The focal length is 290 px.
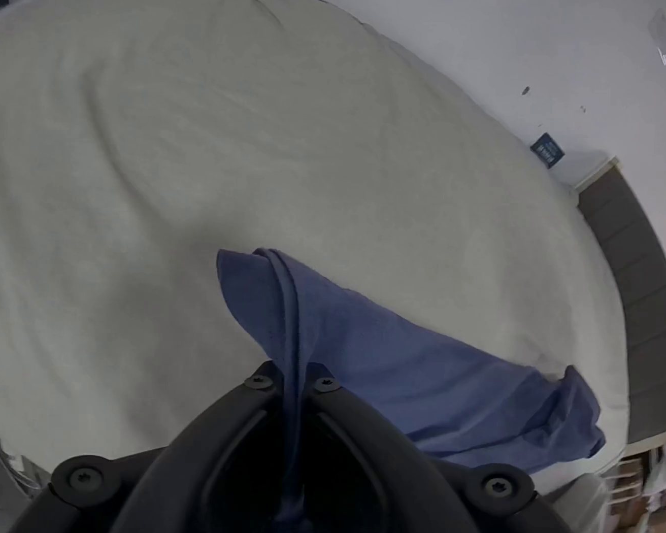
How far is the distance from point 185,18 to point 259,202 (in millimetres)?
388

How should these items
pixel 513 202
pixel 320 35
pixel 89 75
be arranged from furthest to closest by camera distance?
pixel 513 202
pixel 320 35
pixel 89 75

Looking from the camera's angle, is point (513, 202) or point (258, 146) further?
point (513, 202)

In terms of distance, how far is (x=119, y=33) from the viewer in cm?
23.2

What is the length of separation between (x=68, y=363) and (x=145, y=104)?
9.86 inches

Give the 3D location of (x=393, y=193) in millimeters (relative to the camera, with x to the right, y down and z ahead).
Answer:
(74, -86, 337)

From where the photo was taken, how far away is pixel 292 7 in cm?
50.7

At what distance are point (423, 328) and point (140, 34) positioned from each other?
0.514 meters

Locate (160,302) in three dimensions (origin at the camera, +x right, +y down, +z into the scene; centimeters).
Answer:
(-11.6, 2.7, 17.3)

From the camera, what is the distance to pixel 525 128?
98.0 centimetres

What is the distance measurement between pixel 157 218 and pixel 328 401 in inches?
7.44

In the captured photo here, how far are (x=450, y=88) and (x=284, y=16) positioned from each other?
588 millimetres

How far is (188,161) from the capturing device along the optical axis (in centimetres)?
22.3

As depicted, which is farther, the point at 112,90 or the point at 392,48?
the point at 392,48

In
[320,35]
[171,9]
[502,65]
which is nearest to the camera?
[171,9]

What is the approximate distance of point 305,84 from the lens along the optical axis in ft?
1.159

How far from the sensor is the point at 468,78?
2.876ft

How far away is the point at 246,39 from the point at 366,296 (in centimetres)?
42.5

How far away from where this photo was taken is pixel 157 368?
15.8 cm

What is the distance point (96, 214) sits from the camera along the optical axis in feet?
0.540

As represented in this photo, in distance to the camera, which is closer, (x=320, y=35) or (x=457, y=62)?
(x=320, y=35)

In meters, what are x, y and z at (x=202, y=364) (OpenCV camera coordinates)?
(-0.085, 0.068, 0.173)

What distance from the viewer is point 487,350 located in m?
0.317
